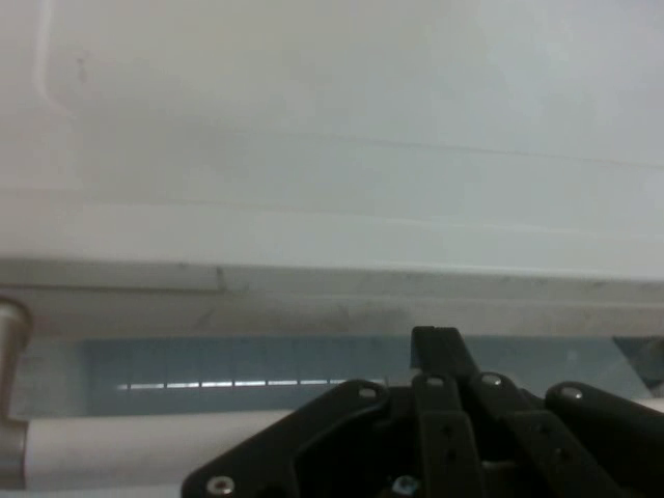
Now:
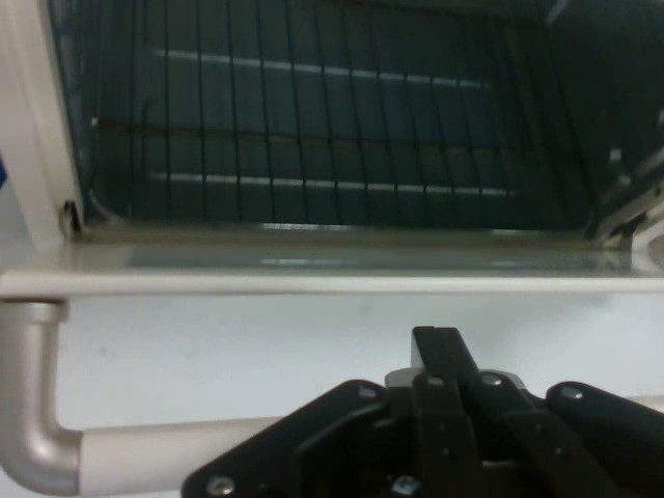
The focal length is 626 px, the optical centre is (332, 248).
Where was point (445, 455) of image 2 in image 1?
on the gripper
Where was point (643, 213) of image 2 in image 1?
hidden
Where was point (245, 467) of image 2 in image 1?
on the gripper
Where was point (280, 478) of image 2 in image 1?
on the gripper
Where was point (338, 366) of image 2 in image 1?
out of view
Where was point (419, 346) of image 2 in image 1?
on the gripper
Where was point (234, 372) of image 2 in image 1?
out of view
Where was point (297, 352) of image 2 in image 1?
out of view
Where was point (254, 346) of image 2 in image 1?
out of view
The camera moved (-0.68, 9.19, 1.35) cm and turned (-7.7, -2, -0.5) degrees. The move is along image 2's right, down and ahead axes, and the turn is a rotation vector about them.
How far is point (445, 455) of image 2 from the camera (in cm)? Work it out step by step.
In image 1: it moves with the camera, so can't triangulate
Depth ≈ 10.3 cm
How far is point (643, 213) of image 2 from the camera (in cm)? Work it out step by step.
In image 1: hidden, so can't triangulate
Depth ≈ 45.9 cm
